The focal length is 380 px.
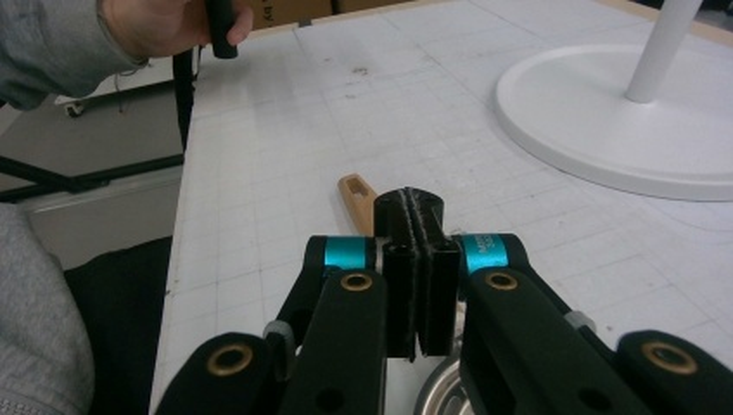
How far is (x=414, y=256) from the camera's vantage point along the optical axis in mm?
79

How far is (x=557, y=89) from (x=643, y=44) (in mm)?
161

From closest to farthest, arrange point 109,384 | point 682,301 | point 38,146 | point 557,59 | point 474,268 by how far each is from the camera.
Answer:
point 474,268 < point 682,301 < point 109,384 < point 557,59 < point 38,146

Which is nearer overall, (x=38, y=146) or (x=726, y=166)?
(x=726, y=166)

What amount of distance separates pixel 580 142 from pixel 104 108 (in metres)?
2.184

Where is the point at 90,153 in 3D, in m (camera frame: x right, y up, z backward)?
(-1.130, 0.221, -1.529)

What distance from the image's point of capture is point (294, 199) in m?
0.246

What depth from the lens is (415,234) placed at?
8.7 cm

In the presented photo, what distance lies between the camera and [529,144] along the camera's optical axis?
0.848ft

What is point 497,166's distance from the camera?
0.252 meters

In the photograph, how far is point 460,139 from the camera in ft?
0.918

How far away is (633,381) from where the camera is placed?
0.053 metres

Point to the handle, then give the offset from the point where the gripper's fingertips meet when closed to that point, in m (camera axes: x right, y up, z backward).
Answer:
[356,196], offset (-0.015, 0.013, -0.126)

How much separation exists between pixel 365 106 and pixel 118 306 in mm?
255

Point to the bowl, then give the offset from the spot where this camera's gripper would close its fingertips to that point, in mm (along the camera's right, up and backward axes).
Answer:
[441, 389], offset (20, -62, -29)

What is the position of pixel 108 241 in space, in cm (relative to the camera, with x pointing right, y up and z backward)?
(-78.6, -10.5, -113.5)

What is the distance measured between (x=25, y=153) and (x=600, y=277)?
2.118 metres

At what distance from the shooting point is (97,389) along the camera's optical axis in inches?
9.63

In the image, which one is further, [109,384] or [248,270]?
[109,384]
